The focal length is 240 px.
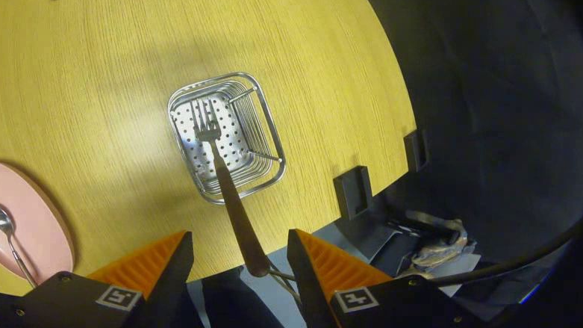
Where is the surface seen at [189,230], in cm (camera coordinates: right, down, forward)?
(-12.0, 9.6, 27.1)

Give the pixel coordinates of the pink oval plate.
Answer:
(42, 228)

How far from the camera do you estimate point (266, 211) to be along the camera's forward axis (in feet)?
1.045

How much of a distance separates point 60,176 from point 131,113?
127mm

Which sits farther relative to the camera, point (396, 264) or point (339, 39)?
point (396, 264)

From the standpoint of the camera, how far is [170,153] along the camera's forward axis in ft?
0.822

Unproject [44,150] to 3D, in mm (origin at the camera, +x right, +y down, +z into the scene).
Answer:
(-282, -8, 175)

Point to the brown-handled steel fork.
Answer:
(219,169)

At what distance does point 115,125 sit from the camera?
21.7cm

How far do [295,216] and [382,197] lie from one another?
1368mm

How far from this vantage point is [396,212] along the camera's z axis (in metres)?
1.430

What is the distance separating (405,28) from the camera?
0.457m

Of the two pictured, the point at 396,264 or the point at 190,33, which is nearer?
the point at 190,33

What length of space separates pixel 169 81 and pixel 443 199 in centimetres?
102.4

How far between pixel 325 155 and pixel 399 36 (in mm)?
417

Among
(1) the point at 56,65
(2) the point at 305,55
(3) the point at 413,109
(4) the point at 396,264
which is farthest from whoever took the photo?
(4) the point at 396,264

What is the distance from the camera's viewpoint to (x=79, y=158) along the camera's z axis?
20.0 cm

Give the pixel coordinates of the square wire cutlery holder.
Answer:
(266,119)

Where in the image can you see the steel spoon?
[8, 228]

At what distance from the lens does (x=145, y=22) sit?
0.215 meters

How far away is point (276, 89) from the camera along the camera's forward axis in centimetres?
30.5
